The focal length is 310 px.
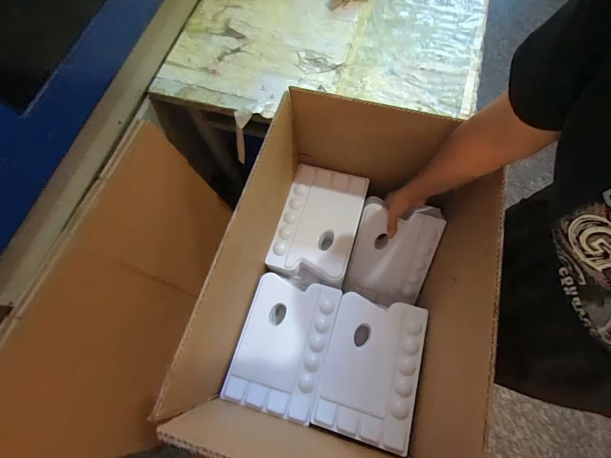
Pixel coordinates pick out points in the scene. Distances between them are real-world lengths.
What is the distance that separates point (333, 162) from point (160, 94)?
0.488m

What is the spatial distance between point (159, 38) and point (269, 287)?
2.338ft

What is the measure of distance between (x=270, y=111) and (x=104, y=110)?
372 millimetres

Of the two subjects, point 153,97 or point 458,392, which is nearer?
point 458,392

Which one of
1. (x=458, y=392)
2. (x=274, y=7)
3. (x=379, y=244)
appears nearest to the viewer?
(x=458, y=392)

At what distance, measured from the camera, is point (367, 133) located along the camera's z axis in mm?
554

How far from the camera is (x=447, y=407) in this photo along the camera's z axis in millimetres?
539

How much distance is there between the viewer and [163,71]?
81.8 centimetres

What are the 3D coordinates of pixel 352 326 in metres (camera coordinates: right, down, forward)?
(0.090, 0.184, 0.589)

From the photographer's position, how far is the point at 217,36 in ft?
2.802

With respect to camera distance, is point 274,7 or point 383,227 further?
point 274,7

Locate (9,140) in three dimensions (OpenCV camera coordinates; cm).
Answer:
(-52.8, -15.7, 55.7)

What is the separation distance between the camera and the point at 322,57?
0.810 metres

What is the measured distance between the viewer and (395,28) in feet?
2.720

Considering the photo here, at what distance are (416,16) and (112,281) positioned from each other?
1062mm

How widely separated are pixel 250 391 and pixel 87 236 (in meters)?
0.511

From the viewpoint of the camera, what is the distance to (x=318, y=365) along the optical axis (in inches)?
22.15

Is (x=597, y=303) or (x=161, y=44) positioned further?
(x=161, y=44)

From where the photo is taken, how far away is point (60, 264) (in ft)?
2.220

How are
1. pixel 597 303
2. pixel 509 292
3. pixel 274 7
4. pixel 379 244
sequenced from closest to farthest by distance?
1. pixel 597 303
2. pixel 509 292
3. pixel 379 244
4. pixel 274 7

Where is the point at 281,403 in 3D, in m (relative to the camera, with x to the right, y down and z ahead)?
(-0.041, 0.300, 0.535)

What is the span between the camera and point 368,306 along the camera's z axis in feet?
1.963

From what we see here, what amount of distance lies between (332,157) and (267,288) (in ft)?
0.975
